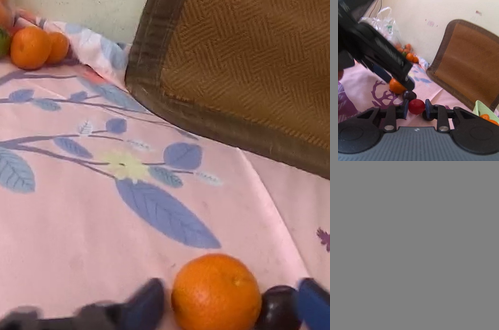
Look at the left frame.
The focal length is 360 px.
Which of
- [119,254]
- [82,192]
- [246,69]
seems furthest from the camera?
[246,69]

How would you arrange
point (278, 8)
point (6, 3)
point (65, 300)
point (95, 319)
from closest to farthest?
point (95, 319) < point (65, 300) < point (6, 3) < point (278, 8)

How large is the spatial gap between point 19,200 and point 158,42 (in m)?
0.243

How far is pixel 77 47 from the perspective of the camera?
0.332 m

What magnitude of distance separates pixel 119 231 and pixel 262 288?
8.5 cm

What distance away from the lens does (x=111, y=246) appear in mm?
175

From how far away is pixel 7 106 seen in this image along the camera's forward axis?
23.4 cm

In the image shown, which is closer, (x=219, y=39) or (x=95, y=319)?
(x=95, y=319)

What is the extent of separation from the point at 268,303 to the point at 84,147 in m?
0.147

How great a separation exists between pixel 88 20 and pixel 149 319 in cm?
32.1

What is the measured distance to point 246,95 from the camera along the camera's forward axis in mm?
381

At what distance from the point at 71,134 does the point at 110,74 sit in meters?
0.115

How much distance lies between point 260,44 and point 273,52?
0.058 feet

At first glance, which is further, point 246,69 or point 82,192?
point 246,69

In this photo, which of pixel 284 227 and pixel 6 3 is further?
pixel 6 3

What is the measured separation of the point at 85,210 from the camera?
188 mm

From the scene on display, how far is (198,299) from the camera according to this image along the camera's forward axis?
0.140 metres

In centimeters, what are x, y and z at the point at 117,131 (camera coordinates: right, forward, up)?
(-3.5, 26.6, 2.5)

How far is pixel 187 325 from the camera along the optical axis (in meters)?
0.141

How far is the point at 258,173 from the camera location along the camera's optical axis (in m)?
0.299

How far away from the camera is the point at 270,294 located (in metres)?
0.158

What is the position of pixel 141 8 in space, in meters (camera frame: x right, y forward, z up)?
(-0.030, 0.351, 0.162)

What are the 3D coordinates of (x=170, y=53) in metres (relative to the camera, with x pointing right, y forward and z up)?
(0.003, 0.366, 0.116)
